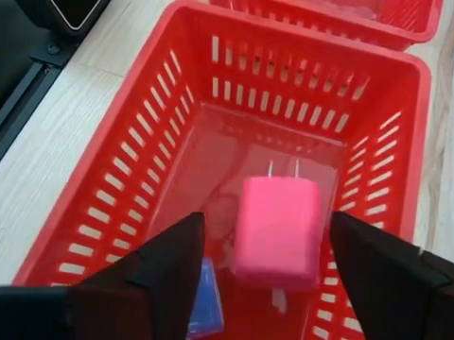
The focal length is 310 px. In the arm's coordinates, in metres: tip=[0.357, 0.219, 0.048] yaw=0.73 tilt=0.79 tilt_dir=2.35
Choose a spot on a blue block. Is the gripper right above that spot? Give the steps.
Blue block: at (207, 324)
Where the gripper would land: (265, 229)
Offset right in the picture ≈ -0.024 m
Offset up in the picture ≈ -0.034 m
Picture right, in the arm's axes = (cos(yaw), sin(yaw)) = (cos(0.73), sin(0.73)) = (0.745, 0.667)
Picture up, in the arm's axes = (-sin(yaw), cos(yaw)) = (-0.667, 0.745)
Move = offset right × picture right + offset up × picture up = -0.024 × (0.745, 0.667) + (-0.034) × (-0.667, 0.745) = (0.005, -0.041) m
New position = tip + move = (0.357, 0.219) + (0.005, -0.041) = (0.362, 0.178) m
Distance to move = √(0.005² + (-0.041)²) = 0.041 m
Lined up (within 0.02 m)? 0.041 ≥ 0.02, so no
